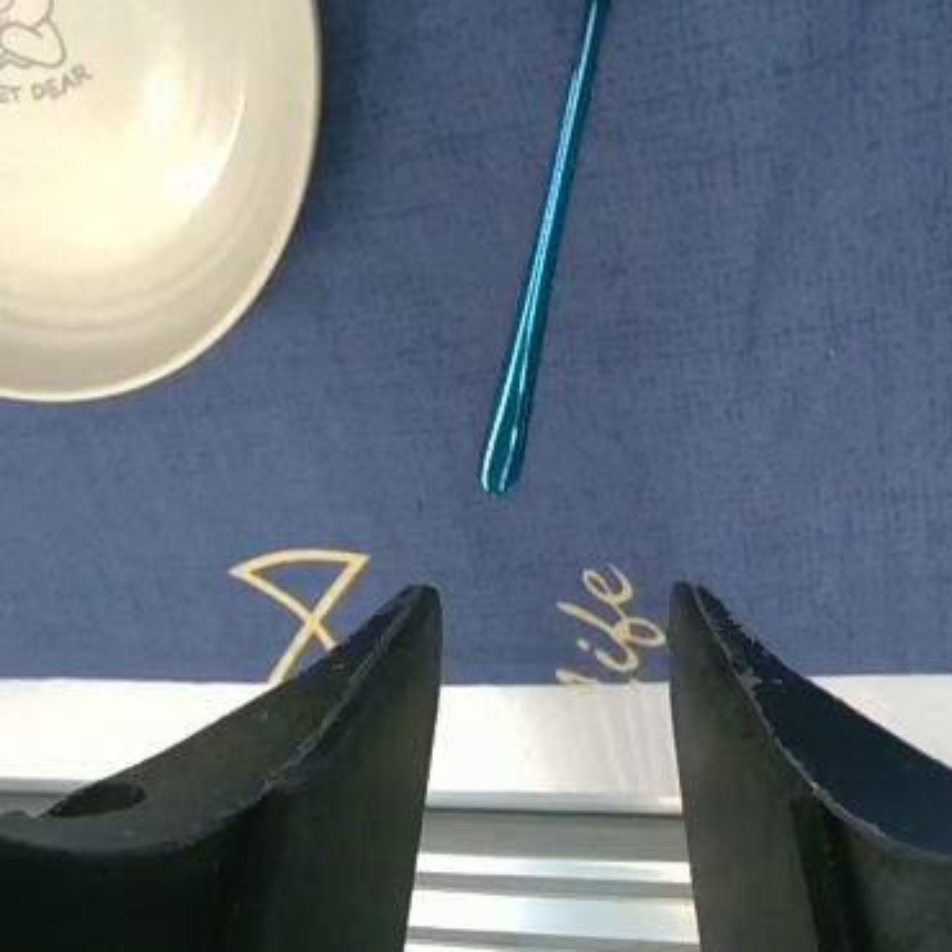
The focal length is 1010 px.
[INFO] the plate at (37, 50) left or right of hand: Left.
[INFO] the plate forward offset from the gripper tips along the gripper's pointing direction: 0.170 metres.
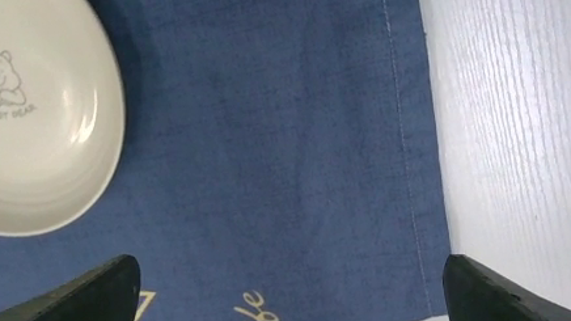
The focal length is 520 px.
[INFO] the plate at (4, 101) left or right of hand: Left.
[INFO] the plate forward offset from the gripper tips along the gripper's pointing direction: 0.183 metres.
